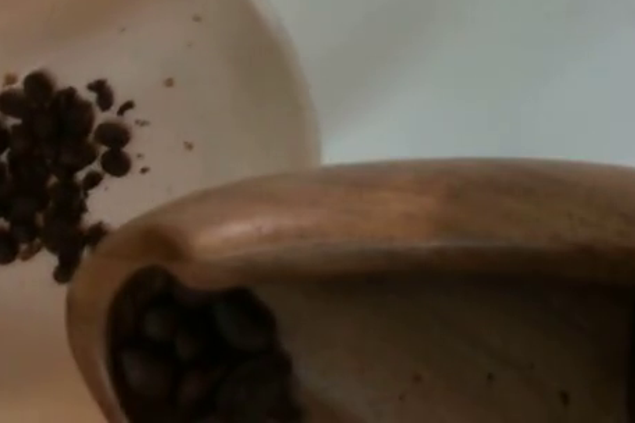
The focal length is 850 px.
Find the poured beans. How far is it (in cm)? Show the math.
Position in the image: (41, 166)
Opposite edges: (20, 259), (63, 86)
Size in the image = sqrt((63 - 20)^2 + (259 - 86)^2) = 178 px
Physical size ≈ 6.0 cm
Distance = focal length * physical size / size in the image = 850 * 6.0 / 178 = 28.7 cm
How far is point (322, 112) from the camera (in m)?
0.346
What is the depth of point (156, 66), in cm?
31.1
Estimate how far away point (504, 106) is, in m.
0.356
